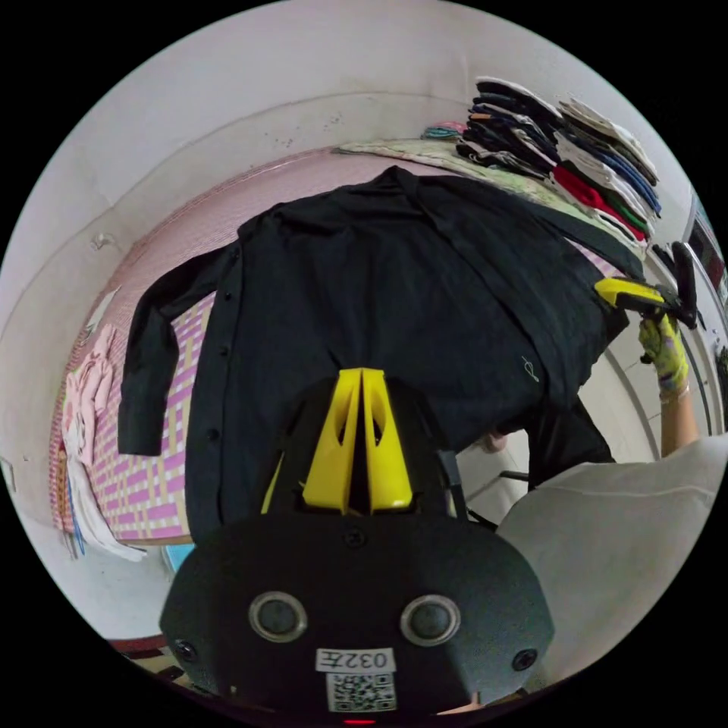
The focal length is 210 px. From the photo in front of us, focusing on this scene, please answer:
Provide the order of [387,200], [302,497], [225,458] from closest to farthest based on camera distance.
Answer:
[302,497], [225,458], [387,200]

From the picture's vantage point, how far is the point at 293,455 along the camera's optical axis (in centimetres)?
7.2

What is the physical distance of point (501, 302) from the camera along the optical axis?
0.208 m

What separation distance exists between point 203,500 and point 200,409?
86mm

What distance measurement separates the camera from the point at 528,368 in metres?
0.173

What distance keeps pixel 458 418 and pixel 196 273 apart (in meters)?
0.443

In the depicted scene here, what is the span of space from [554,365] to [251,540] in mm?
264

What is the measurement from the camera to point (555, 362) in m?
0.169

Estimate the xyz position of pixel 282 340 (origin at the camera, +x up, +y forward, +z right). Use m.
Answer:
(0.031, 0.202, -0.082)

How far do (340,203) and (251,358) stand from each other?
380 millimetres

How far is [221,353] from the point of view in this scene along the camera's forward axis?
19.8cm

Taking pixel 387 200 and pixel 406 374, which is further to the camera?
pixel 387 200

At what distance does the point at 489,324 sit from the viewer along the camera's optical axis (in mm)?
198

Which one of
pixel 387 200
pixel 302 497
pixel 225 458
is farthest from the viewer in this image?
pixel 387 200

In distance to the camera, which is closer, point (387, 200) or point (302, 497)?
point (302, 497)

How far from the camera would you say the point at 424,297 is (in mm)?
219

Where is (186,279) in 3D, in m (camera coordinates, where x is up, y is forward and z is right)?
(0.162, 0.272, -0.313)

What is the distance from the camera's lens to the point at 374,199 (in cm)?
37.4

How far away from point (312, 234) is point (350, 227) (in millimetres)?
64

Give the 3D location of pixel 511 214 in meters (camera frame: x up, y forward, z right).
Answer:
(0.302, 0.282, 0.280)

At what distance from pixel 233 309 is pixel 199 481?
0.193 meters

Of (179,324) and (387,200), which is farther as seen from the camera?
(387,200)

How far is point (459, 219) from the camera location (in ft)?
0.930
